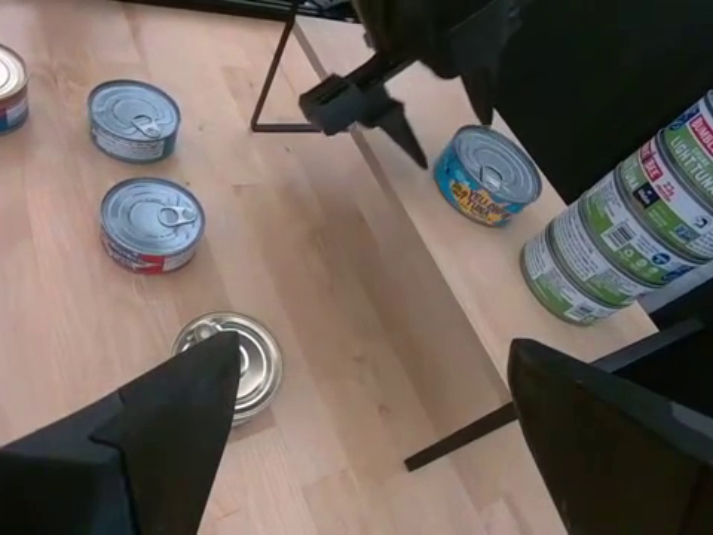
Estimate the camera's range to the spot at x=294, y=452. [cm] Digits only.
38.1
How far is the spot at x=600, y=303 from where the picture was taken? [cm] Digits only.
34.6
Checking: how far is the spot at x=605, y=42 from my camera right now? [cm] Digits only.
117.8
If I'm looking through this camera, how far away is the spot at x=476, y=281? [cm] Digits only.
35.7
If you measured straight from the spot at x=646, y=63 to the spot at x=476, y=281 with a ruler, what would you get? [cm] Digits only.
107.7
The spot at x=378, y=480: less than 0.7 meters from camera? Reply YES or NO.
YES
